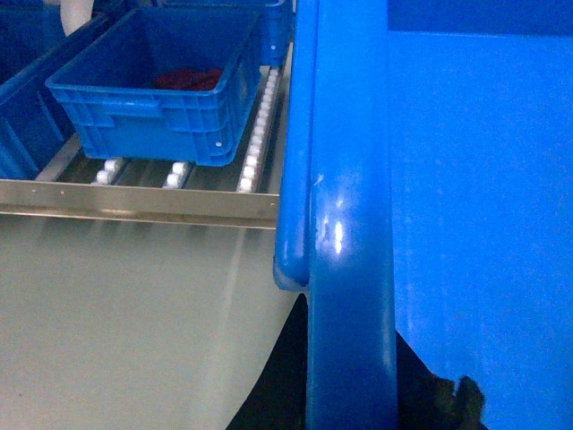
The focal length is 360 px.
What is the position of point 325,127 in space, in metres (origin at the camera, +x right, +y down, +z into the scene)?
(0.006, -0.019, 0.072)

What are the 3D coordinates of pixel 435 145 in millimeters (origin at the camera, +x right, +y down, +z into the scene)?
(95, -53, 244)

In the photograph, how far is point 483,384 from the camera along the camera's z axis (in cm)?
20.6

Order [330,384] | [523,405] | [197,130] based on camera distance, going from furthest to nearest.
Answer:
[197,130] > [523,405] > [330,384]

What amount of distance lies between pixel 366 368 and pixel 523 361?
0.198 m

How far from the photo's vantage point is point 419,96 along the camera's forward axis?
256 mm

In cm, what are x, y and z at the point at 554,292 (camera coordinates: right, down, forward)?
(16.5, 4.4, 22.9)

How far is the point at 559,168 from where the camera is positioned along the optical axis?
24.6cm

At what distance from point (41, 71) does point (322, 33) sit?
2.794 ft

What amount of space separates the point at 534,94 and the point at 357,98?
0.823ft

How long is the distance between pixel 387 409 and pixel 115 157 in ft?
2.690

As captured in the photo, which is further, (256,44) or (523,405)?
(256,44)

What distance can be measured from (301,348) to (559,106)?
28.8cm

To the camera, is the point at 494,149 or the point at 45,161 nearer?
the point at 494,149

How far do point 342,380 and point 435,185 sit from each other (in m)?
0.199

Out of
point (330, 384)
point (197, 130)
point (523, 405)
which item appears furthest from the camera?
point (197, 130)

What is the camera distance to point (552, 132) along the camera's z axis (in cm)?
25.1

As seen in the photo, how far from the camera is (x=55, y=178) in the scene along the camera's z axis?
736 millimetres

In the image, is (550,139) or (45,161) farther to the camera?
(45,161)

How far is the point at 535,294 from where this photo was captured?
0.224 meters

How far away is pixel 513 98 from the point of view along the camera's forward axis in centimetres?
25.3

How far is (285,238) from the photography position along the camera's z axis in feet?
0.241

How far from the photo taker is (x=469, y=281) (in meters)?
0.215
